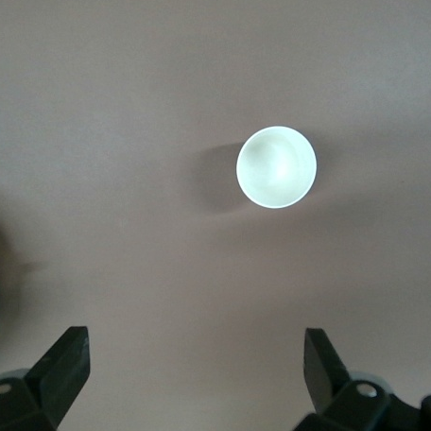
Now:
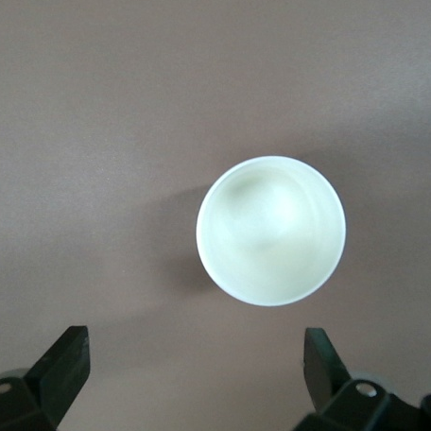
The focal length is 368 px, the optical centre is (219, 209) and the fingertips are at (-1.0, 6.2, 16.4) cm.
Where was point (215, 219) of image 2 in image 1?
[243, 165]
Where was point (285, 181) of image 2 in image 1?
[286, 144]
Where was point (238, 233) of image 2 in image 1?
[253, 176]
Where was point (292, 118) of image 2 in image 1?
[293, 106]
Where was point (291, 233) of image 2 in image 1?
[285, 177]
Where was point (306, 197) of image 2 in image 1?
[297, 155]
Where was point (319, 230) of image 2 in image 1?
[301, 175]
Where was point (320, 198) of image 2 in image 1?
[305, 156]
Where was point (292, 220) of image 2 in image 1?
[286, 171]
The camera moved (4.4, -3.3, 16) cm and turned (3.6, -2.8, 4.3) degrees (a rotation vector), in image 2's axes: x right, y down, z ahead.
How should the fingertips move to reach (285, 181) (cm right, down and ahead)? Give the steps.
In image 1: (286, 144)
Lens distortion: small
Corrected for the turn = (286, 144) rotated by (-3.6, 2.8, -4.3) degrees = (300, 162)
Shift in y = 162 - 181 = -19 px
Pixels from centre = 162 - 209 = -47 px
Depth = (focal length * move down - pixels from centre * move ahead) / shift = (368 * (-3.3) - (-47) * 16) / (-19) = (-1214.4 - (-752)) / (-19) = -462.4 / (-19) = 24.3 cm
Right of the camera = (x - centre x) * depth / focal length = (285 - 219) * 24.3 / 368 = 4.4 cm
Down from the camera = (y - centre y) * depth / focal length = (181 - 209) * 24.3 / 368 = -1.8 cm
From the fingertips = (right, down, depth) - fingertips = (4.4, -1.8, 24.3) - (-1.0, 6.2, 16.4) = (5.4, -8.0, 7.9) cm
Between the fingers? no
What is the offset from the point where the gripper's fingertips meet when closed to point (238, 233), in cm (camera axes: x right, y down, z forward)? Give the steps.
In image 1: (253, 176)
Lens distortion: small
Corrected for the turn = (253, 176) rotated by (-3.6, 2.8, -4.3) degrees = (269, 196)
Shift in y = 196 - 233 = -37 px
Pixels from centre = 196 - 209 = -13 px
Depth = (focal length * move down - pixels from centre * move ahead) / shift = (368 * (-3.3) - (-13) * 16) / (-37) = (-1214.4 - (-208)) / (-37) = -1006.4 / (-37) = 27.2 cm
Right of the camera = (x - centre x) * depth / focal length = (238 - 219) * 27.2 / 368 = 1.4 cm
Down from the camera = (y - centre y) * depth / focal length = (233 - 209) * 27.2 / 368 = 1.8 cm
From the fingertips = (right, down, depth) - fingertips = (1.4, 1.8, 27.2) - (-1.0, 6.2, 16.4) = (2.4, -4.4, 10.8) cm
Between the fingers? no
